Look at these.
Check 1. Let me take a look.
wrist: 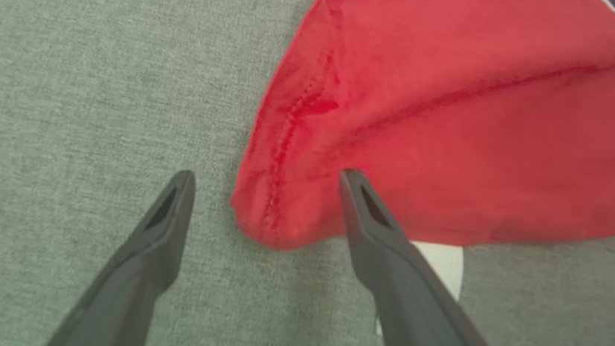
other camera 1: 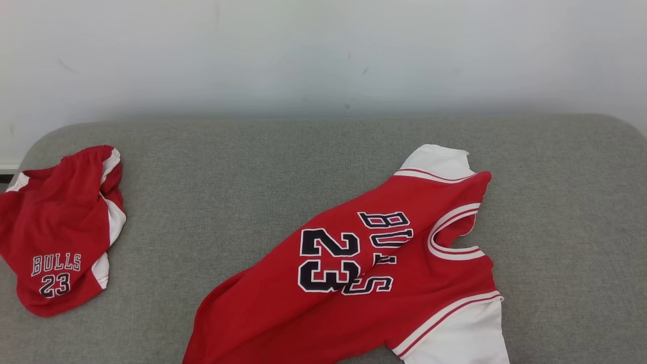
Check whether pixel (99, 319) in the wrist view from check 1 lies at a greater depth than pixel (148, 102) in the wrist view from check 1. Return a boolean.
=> false
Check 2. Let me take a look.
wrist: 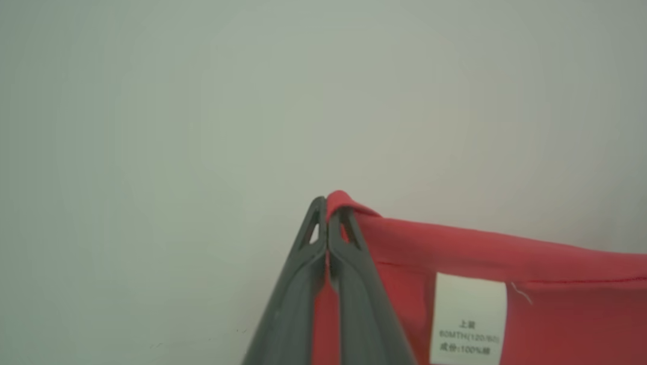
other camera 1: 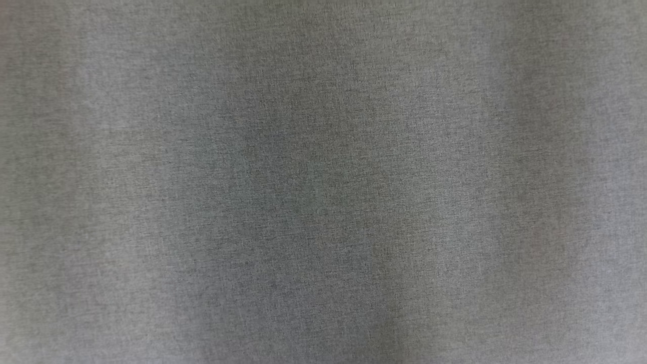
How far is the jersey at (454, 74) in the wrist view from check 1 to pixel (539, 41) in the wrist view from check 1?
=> approx. 45 mm
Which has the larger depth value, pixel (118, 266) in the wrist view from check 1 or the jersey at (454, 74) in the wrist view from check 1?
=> the jersey at (454, 74) in the wrist view from check 1
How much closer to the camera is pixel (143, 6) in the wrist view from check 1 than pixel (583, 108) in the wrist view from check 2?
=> 270 mm
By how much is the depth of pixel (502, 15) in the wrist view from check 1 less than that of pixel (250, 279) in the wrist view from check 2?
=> 67 mm
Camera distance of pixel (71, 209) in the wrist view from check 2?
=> approx. 181 mm
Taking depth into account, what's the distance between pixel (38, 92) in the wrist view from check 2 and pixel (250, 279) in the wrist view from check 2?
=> approx. 238 mm
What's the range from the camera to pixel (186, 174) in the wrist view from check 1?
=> approx. 98 mm
